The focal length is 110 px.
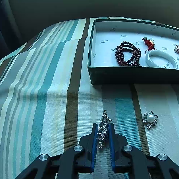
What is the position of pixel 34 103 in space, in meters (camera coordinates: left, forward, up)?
(0.089, 0.164, -0.021)

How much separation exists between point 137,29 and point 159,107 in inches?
9.87

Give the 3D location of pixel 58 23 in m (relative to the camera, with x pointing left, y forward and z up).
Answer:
(0.152, 0.447, 0.311)

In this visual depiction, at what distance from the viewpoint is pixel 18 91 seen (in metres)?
0.18

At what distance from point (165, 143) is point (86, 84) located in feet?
0.46

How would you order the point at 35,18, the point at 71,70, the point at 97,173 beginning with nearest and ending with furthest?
the point at 97,173
the point at 71,70
the point at 35,18

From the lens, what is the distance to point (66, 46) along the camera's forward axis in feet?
0.84

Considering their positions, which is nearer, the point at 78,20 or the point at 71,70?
the point at 71,70

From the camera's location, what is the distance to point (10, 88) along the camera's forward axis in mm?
195

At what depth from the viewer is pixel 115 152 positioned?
6.7 centimetres

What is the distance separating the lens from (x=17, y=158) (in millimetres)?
112

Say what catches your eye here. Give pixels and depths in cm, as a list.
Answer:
- striped cloth (34,94): 17.3 cm

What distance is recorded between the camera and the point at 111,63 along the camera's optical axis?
196mm

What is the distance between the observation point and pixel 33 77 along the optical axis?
203 mm

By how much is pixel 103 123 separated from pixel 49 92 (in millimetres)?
99

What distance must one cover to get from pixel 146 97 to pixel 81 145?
116 millimetres

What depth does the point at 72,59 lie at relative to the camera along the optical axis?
0.718 ft
